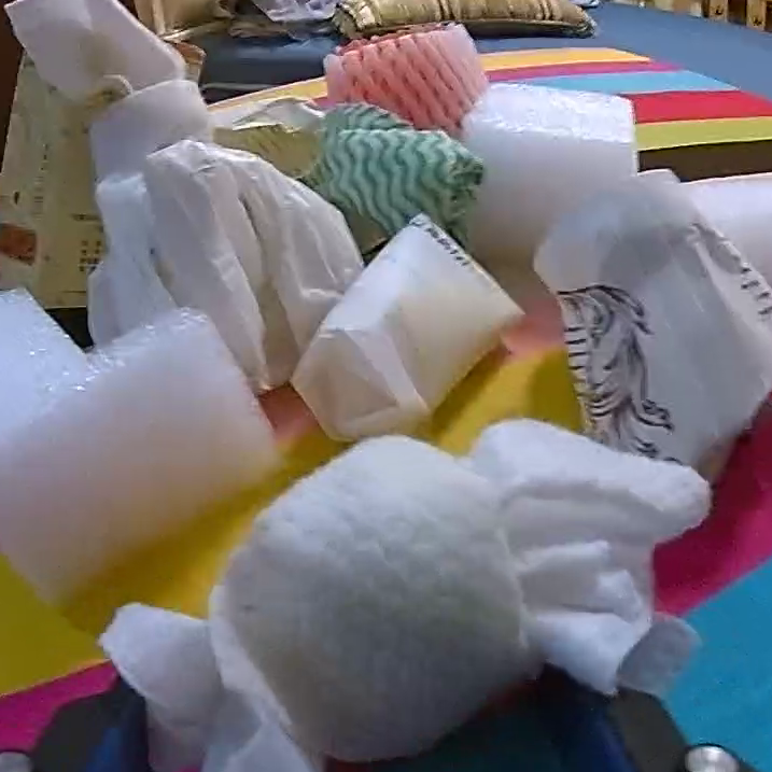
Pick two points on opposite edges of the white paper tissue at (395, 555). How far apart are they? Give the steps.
True size ≈ 4.8 cm
Opposite edges: (346, 452), (472, 715)
Apparent size = sqrt((472 - 346)^2 + (715 - 452)^2) = 292 px
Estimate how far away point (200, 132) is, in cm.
18.3
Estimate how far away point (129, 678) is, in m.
0.094
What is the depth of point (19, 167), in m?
0.198
